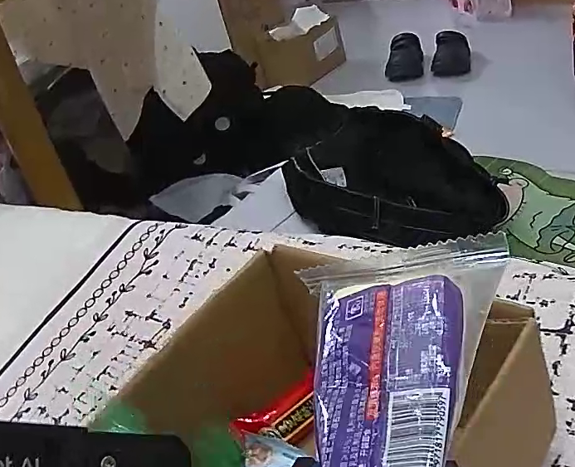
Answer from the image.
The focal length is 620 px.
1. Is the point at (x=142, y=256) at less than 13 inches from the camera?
No.
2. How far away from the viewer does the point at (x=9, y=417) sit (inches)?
Somewhere near 16.6 inches.
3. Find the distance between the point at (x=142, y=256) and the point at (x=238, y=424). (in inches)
9.9 inches or so.
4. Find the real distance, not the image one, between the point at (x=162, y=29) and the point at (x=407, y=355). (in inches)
39.0 inches
